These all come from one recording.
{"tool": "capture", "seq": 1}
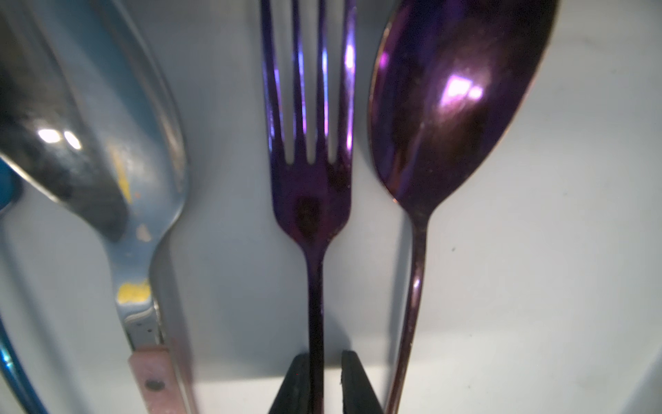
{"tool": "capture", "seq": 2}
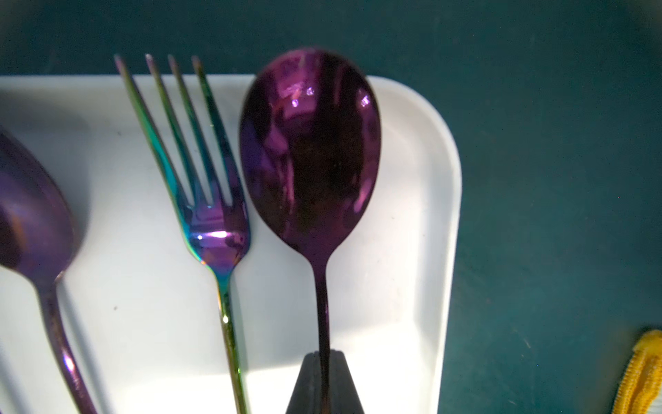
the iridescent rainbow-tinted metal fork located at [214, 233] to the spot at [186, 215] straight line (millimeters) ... 11
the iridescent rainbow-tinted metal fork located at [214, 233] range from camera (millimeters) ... 83
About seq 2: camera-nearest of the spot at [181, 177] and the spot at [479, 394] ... spot at [181, 177]
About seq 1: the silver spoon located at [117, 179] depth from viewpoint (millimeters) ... 61
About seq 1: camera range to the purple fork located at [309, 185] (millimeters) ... 69
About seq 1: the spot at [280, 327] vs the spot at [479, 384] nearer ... spot at [280, 327]
